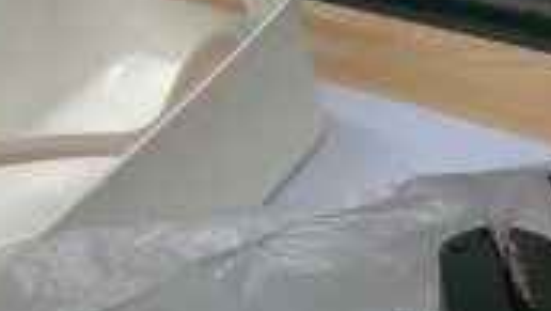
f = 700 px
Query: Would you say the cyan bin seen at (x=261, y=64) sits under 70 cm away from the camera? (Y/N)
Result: Not visible
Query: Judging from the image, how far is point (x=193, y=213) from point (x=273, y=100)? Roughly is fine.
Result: Approx. 7 cm
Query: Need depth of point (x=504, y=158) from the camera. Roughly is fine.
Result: Approx. 35 cm
